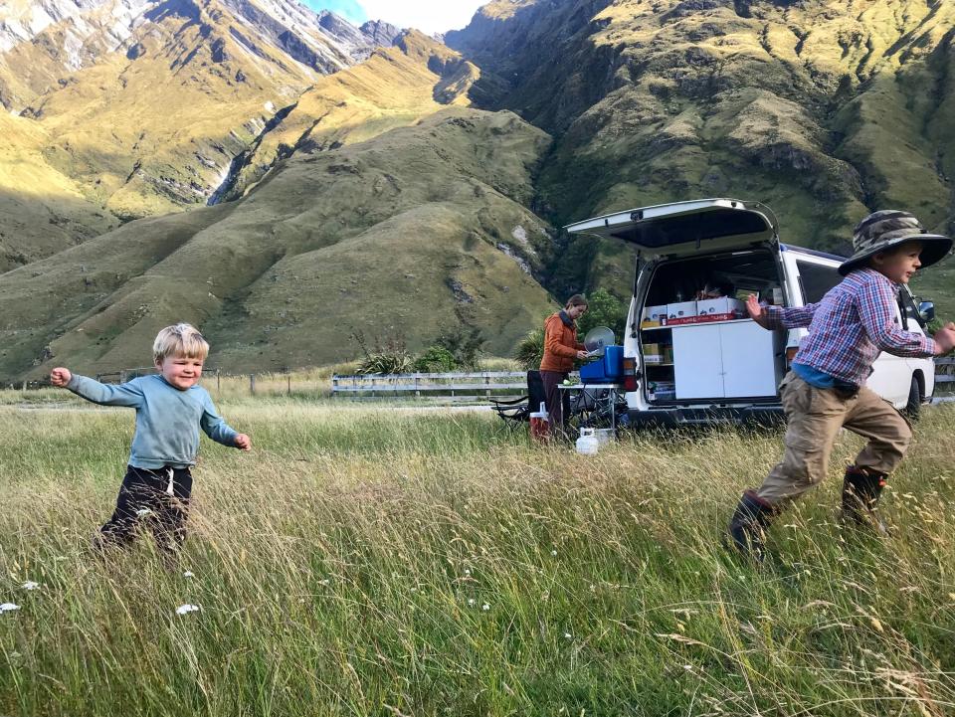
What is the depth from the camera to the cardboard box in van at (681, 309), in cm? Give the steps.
Edges: (667, 311), (696, 309)
Actual size parallel to the image plane ≈ 32.0 cm
Size in the image = √((696 - 667)² + (311 - 309)²) = 29 px
Focal length ≈ 660 px
Distance from the camera = focal length · actual size / size in the image = 660 · 32.0 / 29 = 728.3 cm
